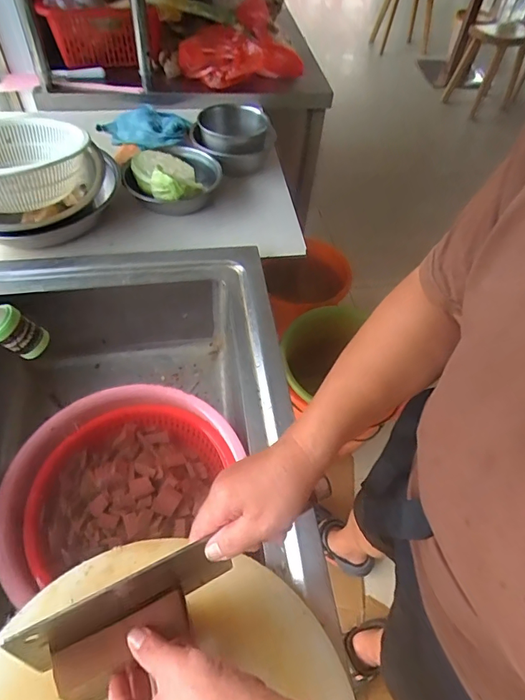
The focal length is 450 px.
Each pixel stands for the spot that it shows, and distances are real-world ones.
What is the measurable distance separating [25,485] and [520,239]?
2.194 ft

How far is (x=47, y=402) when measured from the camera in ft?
2.79

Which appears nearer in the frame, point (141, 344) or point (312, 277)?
point (141, 344)

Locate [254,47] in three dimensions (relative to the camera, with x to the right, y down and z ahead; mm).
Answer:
(-20, -756, 1093)

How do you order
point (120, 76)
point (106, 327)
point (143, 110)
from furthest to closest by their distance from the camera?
1. point (120, 76)
2. point (143, 110)
3. point (106, 327)

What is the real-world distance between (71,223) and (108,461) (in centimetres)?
40.8

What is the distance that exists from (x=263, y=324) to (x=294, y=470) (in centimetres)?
36.9

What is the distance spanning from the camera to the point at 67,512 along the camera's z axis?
25.06 inches

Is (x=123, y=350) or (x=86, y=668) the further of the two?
(x=123, y=350)

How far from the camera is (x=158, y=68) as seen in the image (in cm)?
113.9

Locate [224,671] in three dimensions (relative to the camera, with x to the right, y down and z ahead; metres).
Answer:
(-0.028, 0.235, 0.337)

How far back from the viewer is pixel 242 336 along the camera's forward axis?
71.1 cm

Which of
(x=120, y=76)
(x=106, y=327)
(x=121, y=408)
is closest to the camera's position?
(x=121, y=408)

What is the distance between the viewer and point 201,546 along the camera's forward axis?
0.39m

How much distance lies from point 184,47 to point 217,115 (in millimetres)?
281

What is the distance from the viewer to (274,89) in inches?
45.14

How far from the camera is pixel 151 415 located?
0.72m

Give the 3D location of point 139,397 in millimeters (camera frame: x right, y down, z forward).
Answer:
(-202, 78, 735)

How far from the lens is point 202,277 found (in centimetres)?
77.8

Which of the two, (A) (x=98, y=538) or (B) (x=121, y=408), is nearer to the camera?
(A) (x=98, y=538)

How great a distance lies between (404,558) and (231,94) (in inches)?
43.07

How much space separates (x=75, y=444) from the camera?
68.0 centimetres

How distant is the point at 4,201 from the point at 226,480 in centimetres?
64.4
